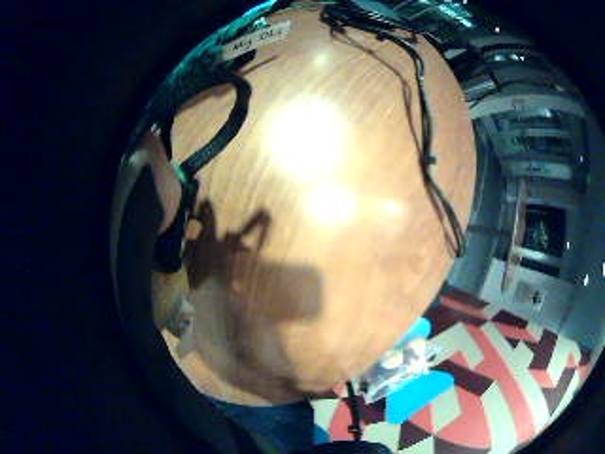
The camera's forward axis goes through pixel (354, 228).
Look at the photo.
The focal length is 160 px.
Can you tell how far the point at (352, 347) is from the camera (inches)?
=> Somewhere near 5.0 inches.
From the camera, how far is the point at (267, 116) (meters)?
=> The point at (267, 116) sits about 0.074 meters away.
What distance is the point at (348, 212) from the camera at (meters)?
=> Approximately 0.105 meters.
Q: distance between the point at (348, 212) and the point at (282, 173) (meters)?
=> My estimate is 0.051 meters.
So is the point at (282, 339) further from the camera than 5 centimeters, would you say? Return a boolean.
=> true
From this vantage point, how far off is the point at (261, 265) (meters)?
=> 0.087 meters from the camera.
